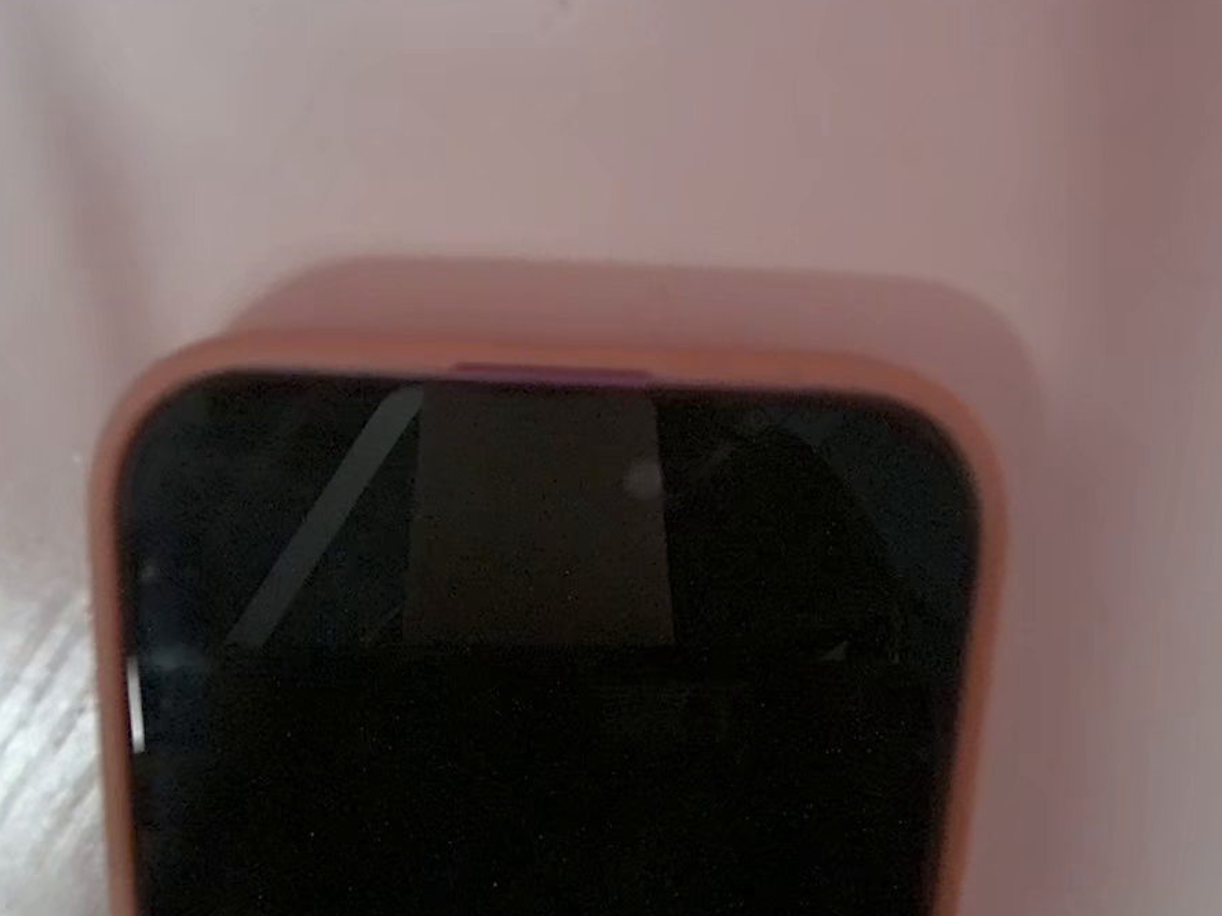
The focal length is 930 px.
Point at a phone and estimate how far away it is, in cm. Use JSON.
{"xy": [539, 628], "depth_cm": 7.7}
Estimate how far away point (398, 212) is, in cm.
8.0
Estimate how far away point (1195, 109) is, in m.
0.08
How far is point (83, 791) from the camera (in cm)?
9.1
